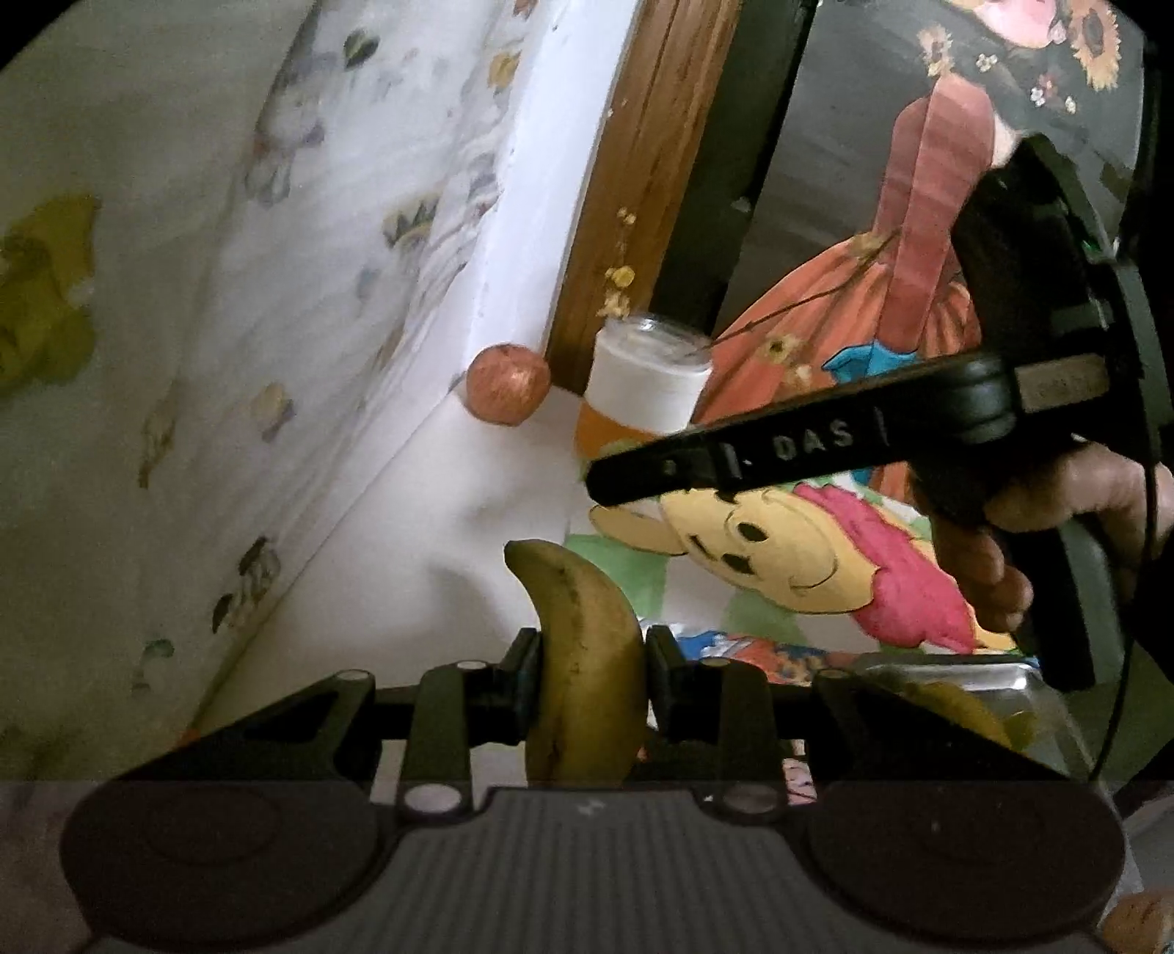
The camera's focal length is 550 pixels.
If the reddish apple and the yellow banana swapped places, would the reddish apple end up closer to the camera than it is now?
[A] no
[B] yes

[B]

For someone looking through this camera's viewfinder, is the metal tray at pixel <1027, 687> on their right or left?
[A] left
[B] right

[B]

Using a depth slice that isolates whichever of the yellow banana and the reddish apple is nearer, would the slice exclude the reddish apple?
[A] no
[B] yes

[B]

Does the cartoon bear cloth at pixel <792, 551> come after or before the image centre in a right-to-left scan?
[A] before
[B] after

[A]

